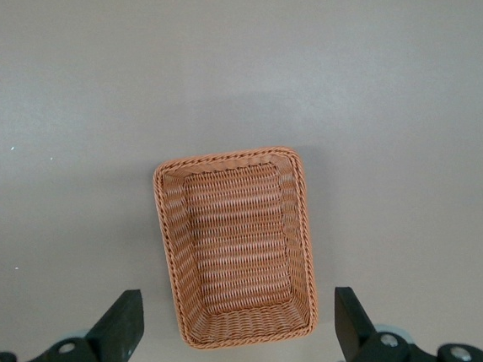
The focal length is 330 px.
**Please say distance from gripper finger tip until the basket at pixel [233, 215]. Round it. Use a full sentence.**
The basket at pixel [233, 215] lies roughly 43 cm from the fingertips.

